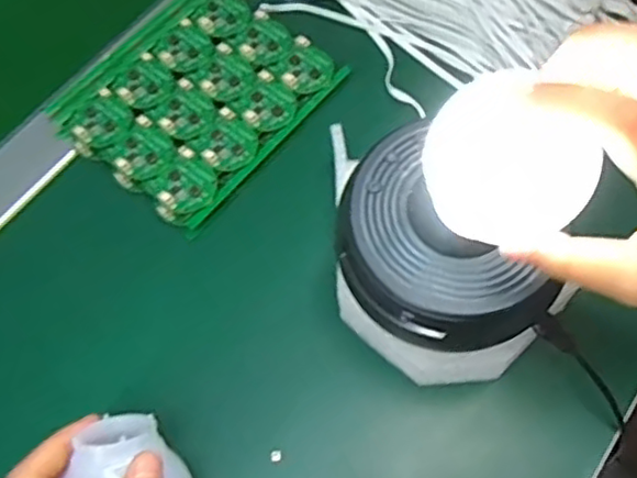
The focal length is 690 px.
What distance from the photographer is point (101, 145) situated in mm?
424

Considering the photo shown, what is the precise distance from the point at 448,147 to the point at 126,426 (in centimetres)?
18.5

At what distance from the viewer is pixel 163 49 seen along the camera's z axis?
44.7 cm

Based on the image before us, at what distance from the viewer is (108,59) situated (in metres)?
0.460

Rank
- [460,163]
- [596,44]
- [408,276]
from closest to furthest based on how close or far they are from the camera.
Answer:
[596,44] → [460,163] → [408,276]

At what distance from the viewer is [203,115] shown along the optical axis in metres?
0.428

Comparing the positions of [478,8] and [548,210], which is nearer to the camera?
[548,210]

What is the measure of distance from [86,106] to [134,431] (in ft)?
0.702

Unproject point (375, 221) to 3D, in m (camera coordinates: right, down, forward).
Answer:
(0.025, -0.008, 0.298)

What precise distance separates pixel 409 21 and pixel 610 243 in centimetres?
25.3

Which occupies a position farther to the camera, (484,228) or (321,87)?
(321,87)

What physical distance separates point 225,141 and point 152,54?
0.270 ft

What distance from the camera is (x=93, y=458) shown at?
303 millimetres

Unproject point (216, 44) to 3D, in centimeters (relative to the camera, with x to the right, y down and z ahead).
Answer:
(-6.5, -12.6, 45.2)

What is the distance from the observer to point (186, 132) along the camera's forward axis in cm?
42.4

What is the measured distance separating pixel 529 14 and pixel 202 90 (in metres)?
0.209

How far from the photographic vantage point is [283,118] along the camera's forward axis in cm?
42.3

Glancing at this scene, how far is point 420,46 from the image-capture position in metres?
0.451

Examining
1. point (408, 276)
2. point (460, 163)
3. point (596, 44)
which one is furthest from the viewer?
point (408, 276)

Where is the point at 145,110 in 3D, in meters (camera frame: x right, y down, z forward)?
(-0.105, -0.079, 0.431)

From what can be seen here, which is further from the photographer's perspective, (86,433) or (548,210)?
(86,433)

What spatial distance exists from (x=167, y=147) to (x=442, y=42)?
0.618 ft

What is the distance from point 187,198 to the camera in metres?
0.404
